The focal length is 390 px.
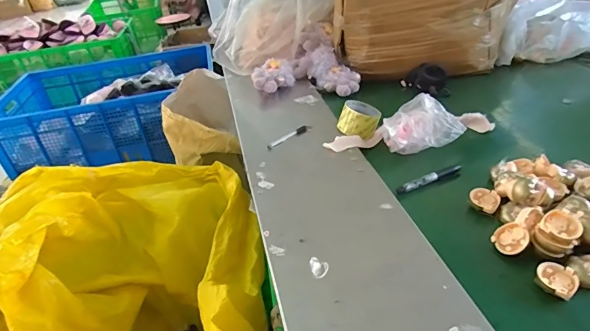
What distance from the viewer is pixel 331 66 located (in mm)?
1142

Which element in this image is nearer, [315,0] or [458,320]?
[458,320]

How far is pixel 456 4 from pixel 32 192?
114.0 centimetres

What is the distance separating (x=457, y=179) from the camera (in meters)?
0.756

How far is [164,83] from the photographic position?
1952 mm

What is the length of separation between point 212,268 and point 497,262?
52.5cm

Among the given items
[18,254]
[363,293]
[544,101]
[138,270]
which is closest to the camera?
[363,293]

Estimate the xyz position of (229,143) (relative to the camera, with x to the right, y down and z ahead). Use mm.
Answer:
(-197, -67, 1190)

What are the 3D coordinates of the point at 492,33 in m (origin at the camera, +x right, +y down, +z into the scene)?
(0.542, -0.363, 1.079)

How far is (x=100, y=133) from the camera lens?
5.768 ft

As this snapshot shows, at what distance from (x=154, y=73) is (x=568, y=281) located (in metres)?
2.060

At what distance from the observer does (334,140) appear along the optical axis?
853mm

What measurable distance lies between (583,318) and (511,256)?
110 mm

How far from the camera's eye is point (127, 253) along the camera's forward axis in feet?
3.103

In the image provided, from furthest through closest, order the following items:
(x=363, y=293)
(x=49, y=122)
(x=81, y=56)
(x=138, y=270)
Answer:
(x=81, y=56), (x=49, y=122), (x=138, y=270), (x=363, y=293)

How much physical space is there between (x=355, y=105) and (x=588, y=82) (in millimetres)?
708

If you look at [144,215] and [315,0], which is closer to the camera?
[144,215]

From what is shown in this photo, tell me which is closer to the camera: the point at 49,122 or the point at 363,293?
the point at 363,293

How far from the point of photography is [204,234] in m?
0.935

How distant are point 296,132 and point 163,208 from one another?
1.250 feet

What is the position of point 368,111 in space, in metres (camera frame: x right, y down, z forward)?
(0.170, -0.126, 0.908)

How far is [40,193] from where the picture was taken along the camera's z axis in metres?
0.928

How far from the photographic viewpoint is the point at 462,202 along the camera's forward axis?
0.707 meters
